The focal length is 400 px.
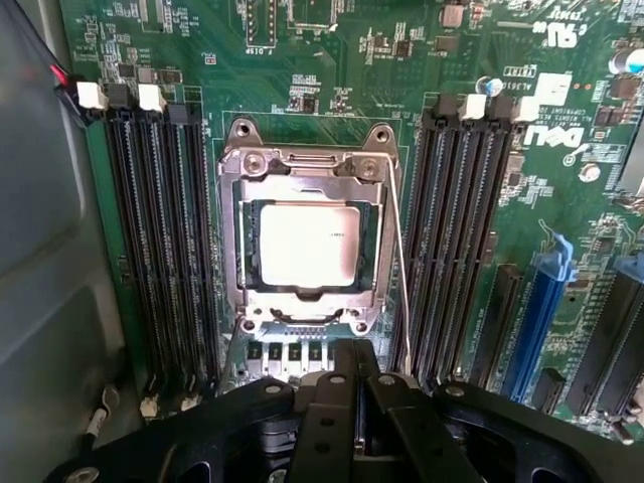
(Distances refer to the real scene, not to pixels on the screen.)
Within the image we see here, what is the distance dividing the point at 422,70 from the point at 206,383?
182 millimetres

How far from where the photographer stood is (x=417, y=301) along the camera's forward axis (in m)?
0.193

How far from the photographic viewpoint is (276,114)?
0.158m

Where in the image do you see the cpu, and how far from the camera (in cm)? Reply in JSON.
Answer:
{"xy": [307, 245], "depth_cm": 17.3}

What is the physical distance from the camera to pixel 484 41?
14.9cm

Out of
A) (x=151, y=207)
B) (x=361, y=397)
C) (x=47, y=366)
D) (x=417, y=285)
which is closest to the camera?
(x=361, y=397)

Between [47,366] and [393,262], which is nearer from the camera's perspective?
[47,366]

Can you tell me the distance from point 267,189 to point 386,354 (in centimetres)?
10.9

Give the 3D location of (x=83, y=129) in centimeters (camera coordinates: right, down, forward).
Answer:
(-9.4, -4.6, 15.5)

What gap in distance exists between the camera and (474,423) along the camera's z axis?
0.095 m

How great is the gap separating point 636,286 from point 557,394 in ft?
0.242

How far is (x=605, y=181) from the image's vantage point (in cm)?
17.5

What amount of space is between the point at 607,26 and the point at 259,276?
0.170 m

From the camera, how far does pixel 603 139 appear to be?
0.167m

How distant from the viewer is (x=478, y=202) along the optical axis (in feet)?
0.569

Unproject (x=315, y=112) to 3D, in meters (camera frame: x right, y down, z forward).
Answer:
(-0.002, -0.053, 0.158)

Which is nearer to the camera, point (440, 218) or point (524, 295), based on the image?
point (440, 218)

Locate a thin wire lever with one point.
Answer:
[404, 275]

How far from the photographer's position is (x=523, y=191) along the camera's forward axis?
6.90 inches
